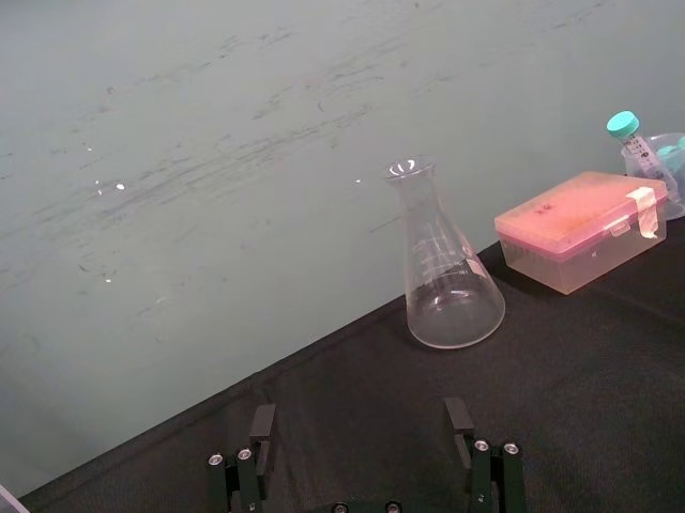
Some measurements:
distance from camera to the spot at (189, 327) (centimeters)? Format: JSON

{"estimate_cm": 62}

Is the spot at (565, 459) nearer to the camera than the spot at (326, 244), or the other way round? Format: JSON

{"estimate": "spot at (565, 459)"}

Would you say the spot at (240, 128) or the spot at (578, 121) is farther from the camera? Format: JSON

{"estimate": "spot at (578, 121)"}

